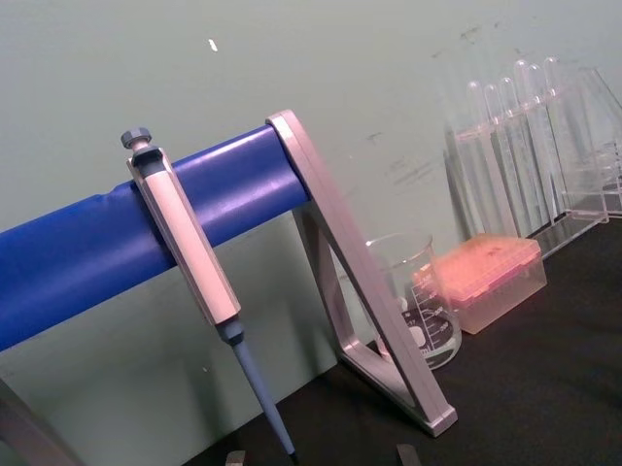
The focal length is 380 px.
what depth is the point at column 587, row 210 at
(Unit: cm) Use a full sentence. The depth of the point at column 587, row 210 is 59.1 centimeters.
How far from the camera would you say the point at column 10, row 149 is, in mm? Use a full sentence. Measured from the camera, the point at column 10, row 149 is 366 millimeters away.
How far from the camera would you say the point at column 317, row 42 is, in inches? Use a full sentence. The point at column 317, row 42 appears at a camera distance of 18.4 inches.
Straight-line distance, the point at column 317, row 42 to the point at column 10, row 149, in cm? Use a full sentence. The 3D distance between the point at column 317, row 42 and the point at column 10, row 149 comes to 34.9 centimeters.
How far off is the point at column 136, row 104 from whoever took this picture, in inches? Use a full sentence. The point at column 136, row 104 appears at a camera distance of 15.9 inches.
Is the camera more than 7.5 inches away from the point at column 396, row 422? Yes.
